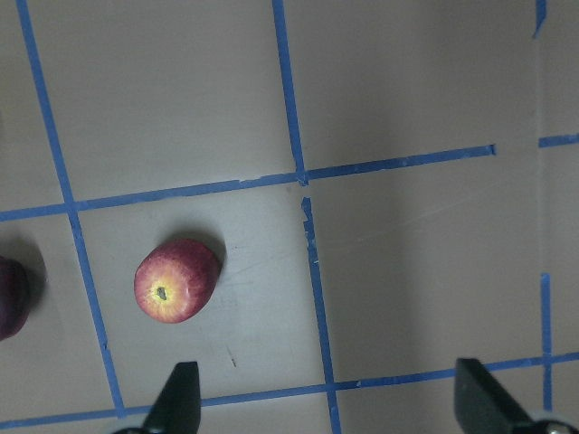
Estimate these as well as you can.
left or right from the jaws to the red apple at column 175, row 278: left
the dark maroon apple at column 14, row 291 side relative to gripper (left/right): left
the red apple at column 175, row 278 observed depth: 14.8 inches
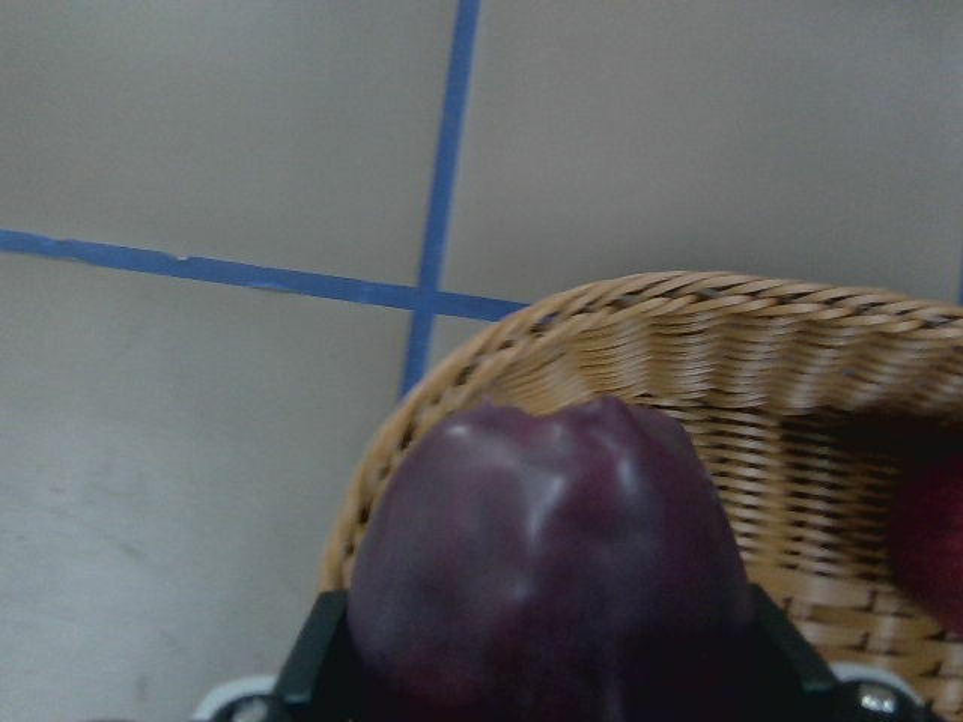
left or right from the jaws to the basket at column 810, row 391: right
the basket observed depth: 10.8 inches
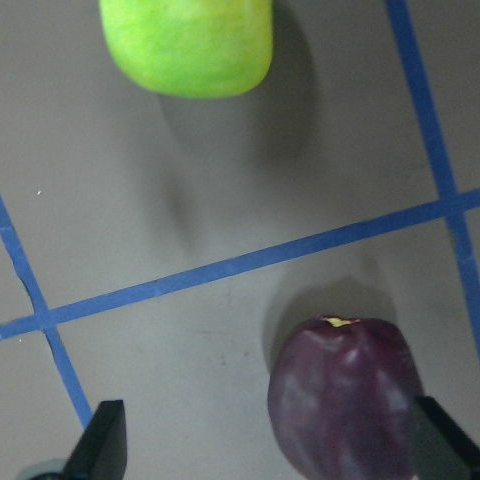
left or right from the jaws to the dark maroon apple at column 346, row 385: right
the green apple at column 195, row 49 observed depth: 6.7 inches
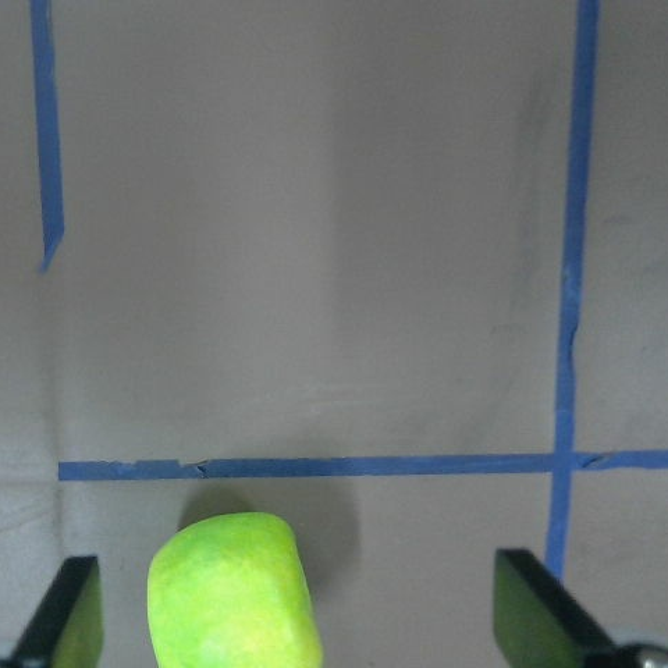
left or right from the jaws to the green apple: left
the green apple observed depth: 10.4 inches
